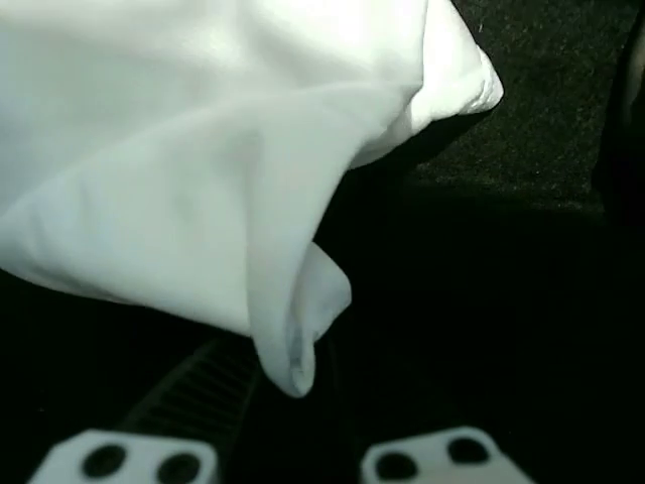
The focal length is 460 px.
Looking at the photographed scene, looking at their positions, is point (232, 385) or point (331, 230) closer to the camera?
point (232, 385)

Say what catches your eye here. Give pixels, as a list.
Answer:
- white shirt (202,182)

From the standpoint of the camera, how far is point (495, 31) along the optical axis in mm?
152

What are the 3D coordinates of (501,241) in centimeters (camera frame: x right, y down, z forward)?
(6.9, 0.2, 17.3)

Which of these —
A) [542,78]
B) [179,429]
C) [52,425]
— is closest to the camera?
[179,429]

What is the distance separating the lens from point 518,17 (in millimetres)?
151

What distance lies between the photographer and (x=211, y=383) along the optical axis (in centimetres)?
10.5

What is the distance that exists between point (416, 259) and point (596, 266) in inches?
2.65

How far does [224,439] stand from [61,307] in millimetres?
135

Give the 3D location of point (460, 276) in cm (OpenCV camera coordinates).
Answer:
(5.5, 1.6, 17.8)

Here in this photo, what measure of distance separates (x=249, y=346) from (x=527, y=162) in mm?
117

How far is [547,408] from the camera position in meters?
0.19

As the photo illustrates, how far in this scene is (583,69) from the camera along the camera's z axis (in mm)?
154

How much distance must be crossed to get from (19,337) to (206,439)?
0.15 meters

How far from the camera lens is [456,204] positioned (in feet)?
0.56

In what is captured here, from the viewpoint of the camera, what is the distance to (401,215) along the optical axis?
0.17m

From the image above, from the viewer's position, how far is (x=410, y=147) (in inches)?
6.49

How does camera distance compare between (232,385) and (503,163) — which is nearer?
(232,385)
